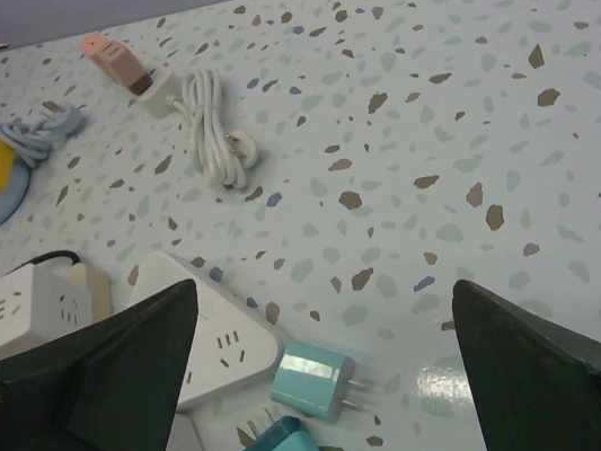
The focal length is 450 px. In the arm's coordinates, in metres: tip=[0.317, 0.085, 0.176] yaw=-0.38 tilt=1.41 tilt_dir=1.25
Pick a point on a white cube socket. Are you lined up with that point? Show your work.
White cube socket: pixel (15, 310)
Where the gripper would land if lowered vertically: (416, 387)
Gap right in the picture: about -0.257 m
Gap up in the picture: about 0.051 m
Picture right, in the arm's axes = (cos(yaw), sin(yaw)) = (cos(-0.38), sin(-0.38)) = (0.929, -0.371)
Picture up, in the arm's axes = (-sin(yaw), cos(yaw)) = (0.371, 0.929)
Move = gap right * picture right + gap up * picture up = -0.257 * (0.929, -0.371) + 0.051 * (0.371, 0.929) = (-0.220, 0.143) m
Goal = tip + move = (0.317, 0.085) + (-0.220, 0.143) = (0.097, 0.228) m
Length of the move = sqrt((-0.220)^2 + 0.143^2) = 0.262 m
Lined up (within 0.02 m)? 0.262 >= 0.02, so no
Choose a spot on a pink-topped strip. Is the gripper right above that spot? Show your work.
Pink-topped strip: pixel (116, 62)
Where the gripper would land if lowered vertically: (416, 387)
Gap right in the picture: about -0.254 m
Gap up in the picture: about 0.318 m
Picture right, in the arm's axes = (cos(yaw), sin(yaw)) = (cos(-0.38), sin(-0.38)) = (0.929, -0.371)
Picture up, in the arm's axes = (-sin(yaw), cos(yaw)) = (0.371, 0.929)
Move = gap right * picture right + gap up * picture up = -0.254 * (0.929, -0.371) + 0.318 * (0.371, 0.929) = (-0.118, 0.390) m
Goal = tip + move = (0.317, 0.085) + (-0.118, 0.390) = (0.199, 0.475) m
Length of the move = sqrt((-0.118)^2 + 0.390^2) = 0.407 m
Lined up (within 0.02 m)? 0.407 >= 0.02, so no
